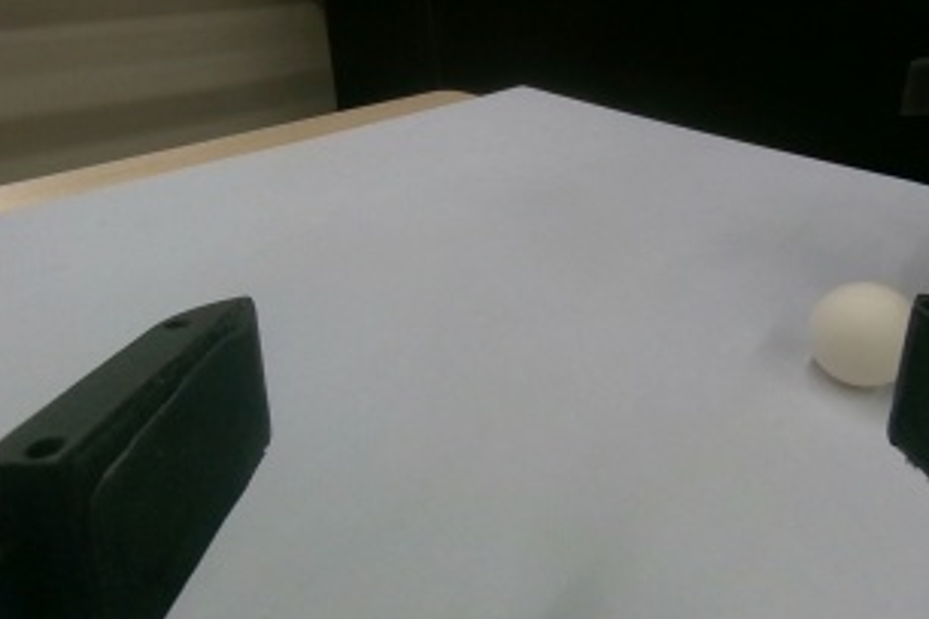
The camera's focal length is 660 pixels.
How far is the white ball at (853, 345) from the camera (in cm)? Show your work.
Actual size ≈ 3.8 cm
Edges: (846, 380), (867, 282)
Size in the image = √((867 − 846)² + (380 − 282)²) = 100 px
Distance from the camera = focal length × actual size ÷ size in the image = 660 × 3.8 ÷ 100 = 25.1 cm
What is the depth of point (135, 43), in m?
1.377
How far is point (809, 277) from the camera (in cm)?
33.8
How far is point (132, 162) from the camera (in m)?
0.479
